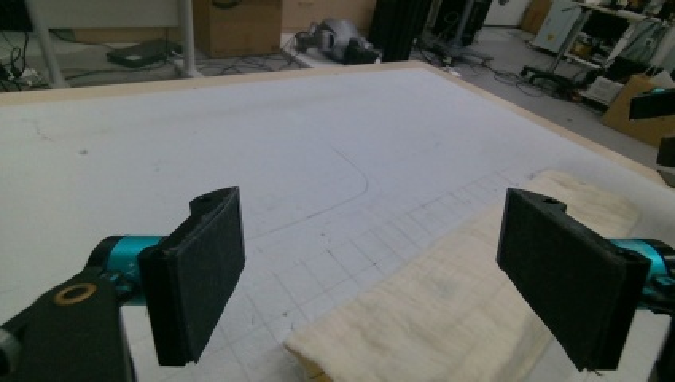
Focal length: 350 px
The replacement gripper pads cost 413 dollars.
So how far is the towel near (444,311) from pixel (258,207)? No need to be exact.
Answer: 14 centimetres or so.
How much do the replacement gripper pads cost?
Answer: 413 dollars
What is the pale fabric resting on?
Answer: It is resting on the white tabletop.
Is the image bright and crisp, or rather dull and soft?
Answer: It's rather dull and a bit soft, with muted indoor lighting.
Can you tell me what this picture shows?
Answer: A robot gripper with two dark jaws is held open over a white table with drawn lines and a cream-coloured cloth, in a cluttered room.
